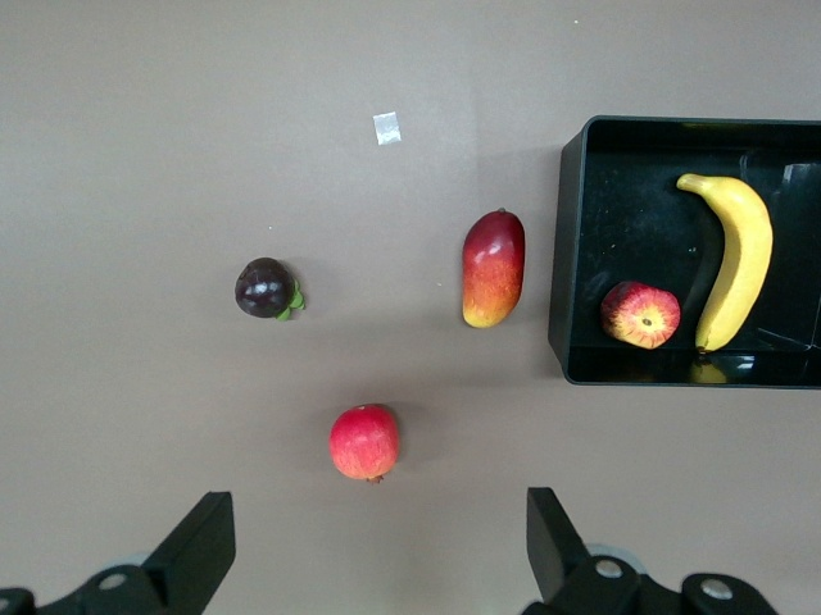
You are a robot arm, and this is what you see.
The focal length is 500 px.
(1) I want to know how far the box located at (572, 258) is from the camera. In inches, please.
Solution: Roughly 17.6 inches from the viewpoint.
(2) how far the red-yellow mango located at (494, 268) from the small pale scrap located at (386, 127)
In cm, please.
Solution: Roughly 18.4 centimetres in a straight line.
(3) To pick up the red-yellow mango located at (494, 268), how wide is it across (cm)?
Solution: 6.1 centimetres or so.
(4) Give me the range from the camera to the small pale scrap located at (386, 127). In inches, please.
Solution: 20.2 inches.
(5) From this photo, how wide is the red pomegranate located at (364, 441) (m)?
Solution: Around 0.075 metres, I'd say.
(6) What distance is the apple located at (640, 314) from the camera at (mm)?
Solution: 483 millimetres or so.
